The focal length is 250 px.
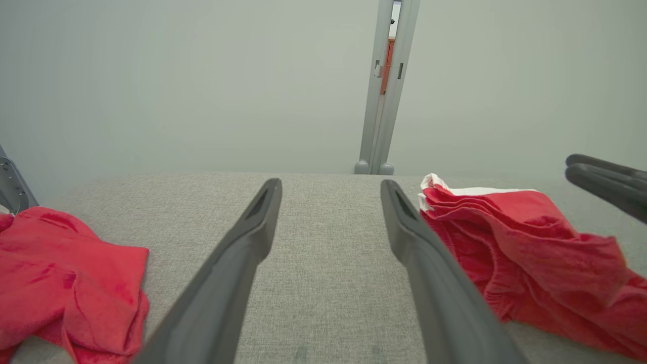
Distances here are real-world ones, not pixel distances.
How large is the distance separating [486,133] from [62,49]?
1.043m

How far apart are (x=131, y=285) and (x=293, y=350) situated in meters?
0.129

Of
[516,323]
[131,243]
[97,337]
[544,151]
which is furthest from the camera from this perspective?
[544,151]

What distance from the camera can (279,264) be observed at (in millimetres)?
216

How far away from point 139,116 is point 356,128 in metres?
0.549

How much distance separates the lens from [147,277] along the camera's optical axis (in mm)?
200

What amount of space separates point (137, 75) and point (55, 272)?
0.554 m

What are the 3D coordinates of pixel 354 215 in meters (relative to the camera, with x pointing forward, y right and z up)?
(0.280, 0.035, -0.048)

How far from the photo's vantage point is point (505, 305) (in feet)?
0.550

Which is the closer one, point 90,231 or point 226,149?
point 90,231

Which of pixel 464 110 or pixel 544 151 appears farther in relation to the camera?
pixel 544 151

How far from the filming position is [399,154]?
67.8 centimetres

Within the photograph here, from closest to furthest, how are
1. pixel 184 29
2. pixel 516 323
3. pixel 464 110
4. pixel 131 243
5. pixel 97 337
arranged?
pixel 97 337, pixel 516 323, pixel 131 243, pixel 184 29, pixel 464 110

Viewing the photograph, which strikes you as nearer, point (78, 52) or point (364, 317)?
point (364, 317)

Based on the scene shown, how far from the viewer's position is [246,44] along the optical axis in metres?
0.538

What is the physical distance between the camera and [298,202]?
0.299 meters

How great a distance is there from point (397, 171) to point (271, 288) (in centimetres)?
57.7

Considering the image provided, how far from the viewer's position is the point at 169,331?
0.048 m

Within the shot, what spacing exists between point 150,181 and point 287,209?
0.688 feet

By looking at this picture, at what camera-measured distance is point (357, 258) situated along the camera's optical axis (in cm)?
22.5

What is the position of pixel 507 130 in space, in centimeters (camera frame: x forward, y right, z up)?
(64.5, 49.0, 11.3)

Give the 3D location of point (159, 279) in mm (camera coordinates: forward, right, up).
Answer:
(199, -136, -89)

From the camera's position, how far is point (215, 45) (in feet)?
1.760
